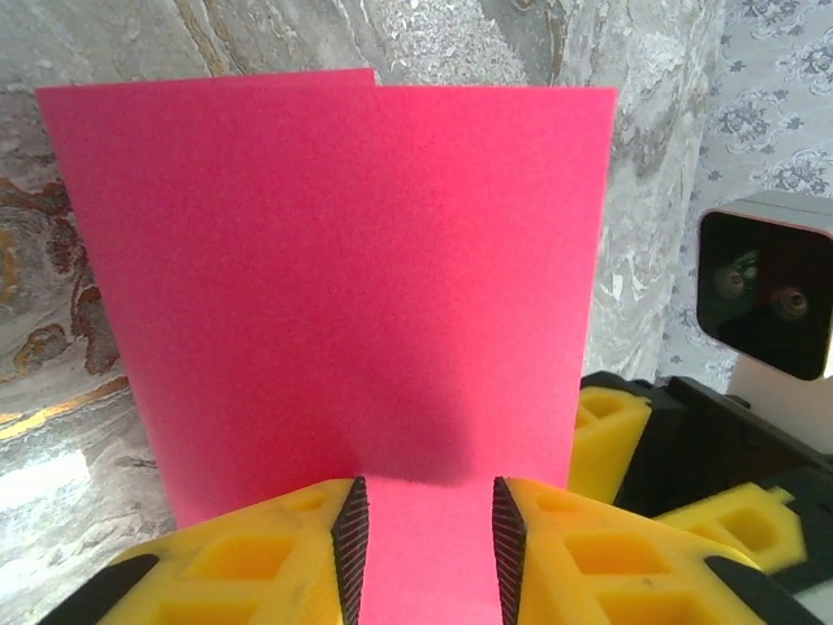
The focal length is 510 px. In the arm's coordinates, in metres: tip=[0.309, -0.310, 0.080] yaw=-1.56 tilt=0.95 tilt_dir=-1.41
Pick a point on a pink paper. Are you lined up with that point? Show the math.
Pink paper: pixel (345, 274)
Where the gripper would land if it went straight down: (409, 495)
Error right in the image ≈ -0.007 m
Error up in the image ≈ 0.044 m
Image right, in the arm's axes = (cos(yaw), sin(yaw)) = (cos(-1.56), sin(-1.56)) = (0.011, -1.000)
Image up, in the arm's axes = (-sin(yaw), cos(yaw)) = (1.000, 0.011)
Move = error right × image right + error up × image up = -0.007 × (0.011, -1.000) + 0.044 × (1.000, 0.011) = (0.044, 0.007) m
Target = tip + move = (0.309, -0.310) + (0.044, 0.007) = (0.353, -0.303) m
Distance to move = √(0.044² + 0.007²) = 0.045 m
Lined up (within 0.02 m)? 0.045 ≥ 0.02, so no
